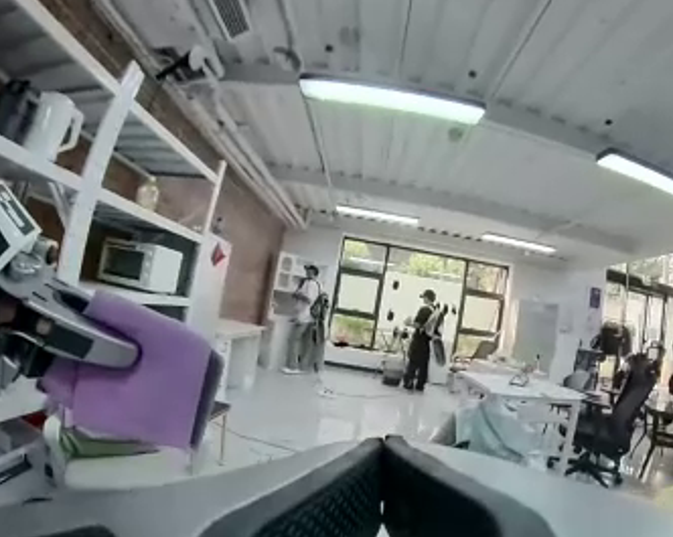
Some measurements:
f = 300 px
viewer distance to the cloth near column 138, row 369: 0.24 m
depth reading for the point at column 534, row 388: 1.78 m
the point at column 538, row 130 vs the point at column 554, row 280 closest: the point at column 538, row 130
farther object (the point at column 142, row 280 | the point at column 432, row 179): the point at column 432, row 179
depth to the point at column 199, row 377: 0.27 m
range the cloth near column 138, row 369 to the point at column 199, row 377: 0.06 m
the point at column 240, row 185 distance from lens: 3.82 m
